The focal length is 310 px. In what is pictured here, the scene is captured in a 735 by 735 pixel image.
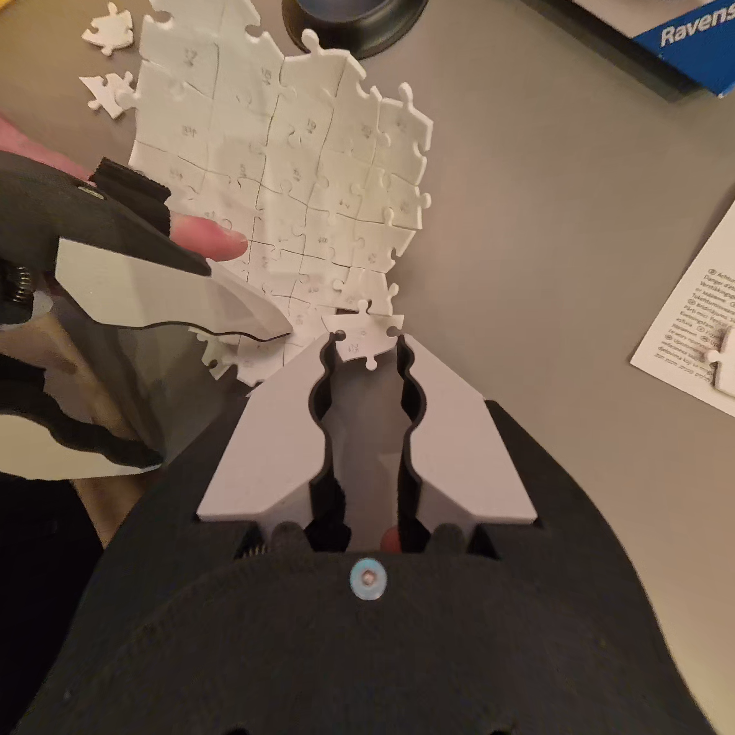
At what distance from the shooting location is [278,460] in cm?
7.4

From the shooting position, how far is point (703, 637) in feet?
0.43

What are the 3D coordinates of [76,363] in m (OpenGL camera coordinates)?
(-0.189, 0.003, -0.200)

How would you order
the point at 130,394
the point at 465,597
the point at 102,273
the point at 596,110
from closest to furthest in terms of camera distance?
the point at 465,597 < the point at 102,273 < the point at 596,110 < the point at 130,394

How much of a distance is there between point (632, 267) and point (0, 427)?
26.9cm

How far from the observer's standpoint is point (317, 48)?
107 millimetres

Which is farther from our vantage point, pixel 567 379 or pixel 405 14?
pixel 405 14

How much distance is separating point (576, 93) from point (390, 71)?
0.10 metres

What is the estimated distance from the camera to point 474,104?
0.17 meters

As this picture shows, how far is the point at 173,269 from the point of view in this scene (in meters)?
0.11

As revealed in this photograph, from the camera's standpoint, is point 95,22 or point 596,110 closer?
point 596,110

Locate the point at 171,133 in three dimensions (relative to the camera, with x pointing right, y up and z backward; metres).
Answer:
(-0.075, 0.089, -0.118)

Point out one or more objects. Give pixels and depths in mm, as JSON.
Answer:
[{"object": "printed leaflet", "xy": [684, 318], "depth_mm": 142}, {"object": "blue box", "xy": [696, 36], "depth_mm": 128}, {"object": "black round stand", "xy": [358, 23], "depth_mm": 170}]

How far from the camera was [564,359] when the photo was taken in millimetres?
150

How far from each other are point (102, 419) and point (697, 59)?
353 mm

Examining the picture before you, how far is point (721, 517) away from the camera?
13.4 centimetres

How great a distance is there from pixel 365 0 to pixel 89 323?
0.25 m

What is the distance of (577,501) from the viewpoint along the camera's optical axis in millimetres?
66
